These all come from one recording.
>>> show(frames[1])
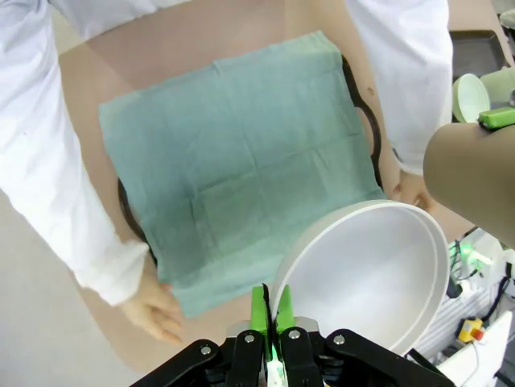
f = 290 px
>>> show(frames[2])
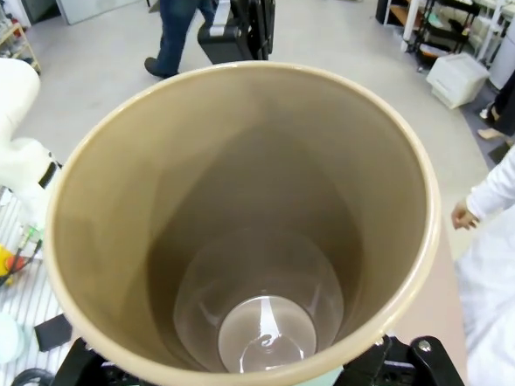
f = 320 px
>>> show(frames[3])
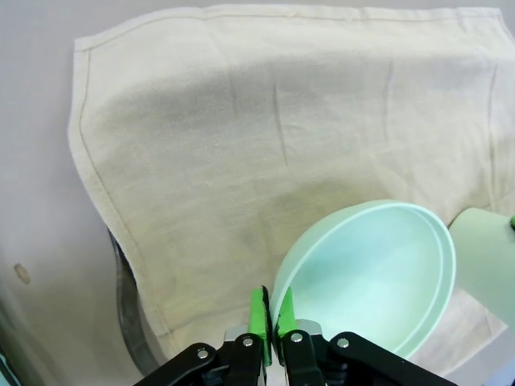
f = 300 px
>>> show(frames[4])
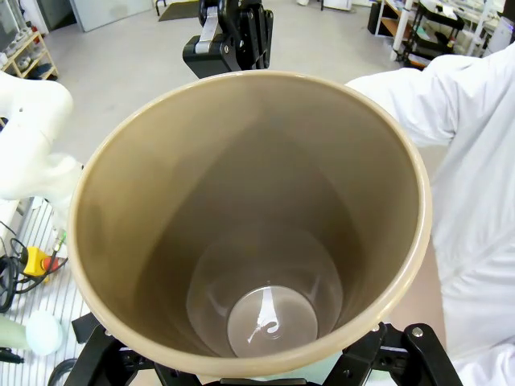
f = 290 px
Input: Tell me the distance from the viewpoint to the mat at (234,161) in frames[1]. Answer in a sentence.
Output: The camera is 44.2 cm from the mat at (234,161) in frames[1].
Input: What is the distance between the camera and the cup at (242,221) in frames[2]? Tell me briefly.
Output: Around 15.2 cm.
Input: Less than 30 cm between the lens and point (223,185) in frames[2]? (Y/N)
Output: Y
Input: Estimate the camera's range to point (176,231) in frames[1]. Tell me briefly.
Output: Close to 43.9 cm.
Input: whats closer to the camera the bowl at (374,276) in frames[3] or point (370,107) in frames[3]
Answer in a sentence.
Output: It's the bowl at (374,276) in frames[3].
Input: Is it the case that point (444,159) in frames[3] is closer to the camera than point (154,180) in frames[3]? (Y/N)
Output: N
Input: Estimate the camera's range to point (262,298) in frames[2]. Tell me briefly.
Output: Somewhere near 17.4 cm.
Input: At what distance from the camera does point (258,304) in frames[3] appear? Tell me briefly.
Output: 12.4 cm from the camera.
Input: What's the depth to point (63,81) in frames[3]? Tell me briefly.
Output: Depth: 13.6 cm.
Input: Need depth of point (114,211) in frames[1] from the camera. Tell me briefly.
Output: Looks like 41.5 cm.
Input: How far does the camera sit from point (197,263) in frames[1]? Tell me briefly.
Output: 44.8 cm.
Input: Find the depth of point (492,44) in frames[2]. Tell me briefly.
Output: About 204.1 cm from the camera.
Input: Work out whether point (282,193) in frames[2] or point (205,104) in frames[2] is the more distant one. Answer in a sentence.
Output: Point (282,193) in frames[2] is more distant.
